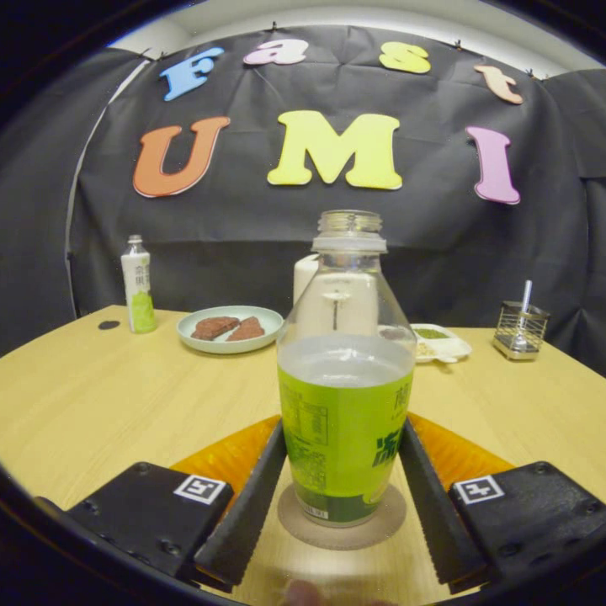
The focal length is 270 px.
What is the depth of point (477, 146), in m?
0.56
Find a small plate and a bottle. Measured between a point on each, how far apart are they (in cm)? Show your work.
Small plate: at (220, 346), depth ≈ 39.3 cm
Bottle: at (348, 342), depth ≈ 10.8 cm
Gap across the image ≈ 19.6 cm
Depth gap = 39.3 - 10.8 = 28.5 cm
Straight-line distance = √(gap across the image² + depth gap²) = √(19.6² + 28.5²) = 34.6 cm
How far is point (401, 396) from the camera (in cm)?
11.0
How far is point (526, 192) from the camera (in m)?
0.59
